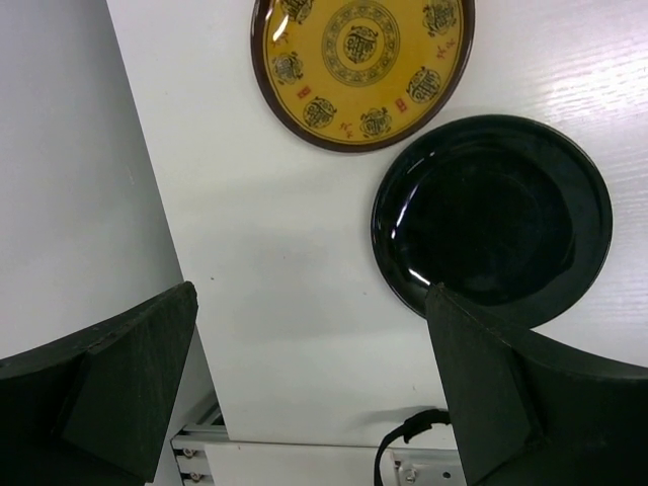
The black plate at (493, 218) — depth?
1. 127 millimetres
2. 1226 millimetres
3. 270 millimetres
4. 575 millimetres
3
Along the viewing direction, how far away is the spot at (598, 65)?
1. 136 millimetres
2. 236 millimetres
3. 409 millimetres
2
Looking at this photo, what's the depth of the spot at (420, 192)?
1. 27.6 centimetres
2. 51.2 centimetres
1
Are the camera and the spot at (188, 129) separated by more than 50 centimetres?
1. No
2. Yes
1
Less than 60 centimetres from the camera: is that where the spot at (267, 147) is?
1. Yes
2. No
1
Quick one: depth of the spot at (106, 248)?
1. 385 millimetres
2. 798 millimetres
1
